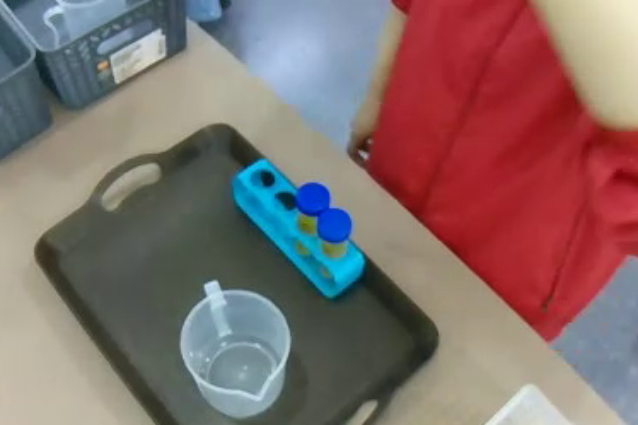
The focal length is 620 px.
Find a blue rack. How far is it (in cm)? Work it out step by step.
Pixel: (261, 190)
Edges: (240, 171), (351, 282)
Size in pixels = √((351 − 240)² + (282 − 171)²) = 157 px
Real size ≈ 17.5 cm
Depth = focal length × real size ÷ size in pixels = 620 × 17.5 ÷ 157 = 69.1 cm
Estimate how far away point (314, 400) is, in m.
0.626
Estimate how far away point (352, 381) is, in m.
0.637
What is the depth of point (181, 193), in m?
0.731
